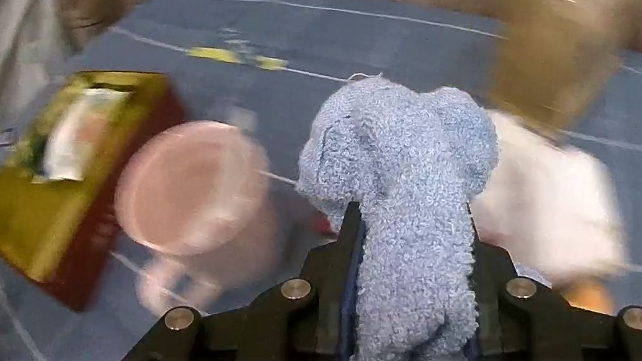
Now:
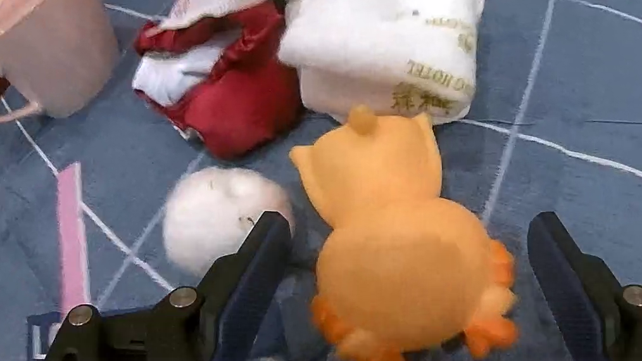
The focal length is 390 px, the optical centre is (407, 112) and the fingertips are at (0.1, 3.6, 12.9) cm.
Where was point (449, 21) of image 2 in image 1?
[598, 221]
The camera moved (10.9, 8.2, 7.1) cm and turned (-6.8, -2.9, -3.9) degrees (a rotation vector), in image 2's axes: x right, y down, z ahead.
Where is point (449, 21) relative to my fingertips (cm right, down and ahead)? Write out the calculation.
Match in image 1: (598, 221)
Lens distortion: too large to triangulate
Depth ~ 13.4 cm
Right of the camera = (x - centre x) * depth / focal length = (449 - 407) * 13.4 / 390 = 1.4 cm
Down from the camera = (y - centre y) * depth / focal length = (21 - 112) * 13.4 / 390 = -3.1 cm
Offset = (right, down, depth) - fingertips = (1.4, -3.1, 13.4) - (0.1, 3.6, 12.9) = (1.3, -6.7, 0.5) cm
Between the fingers? no
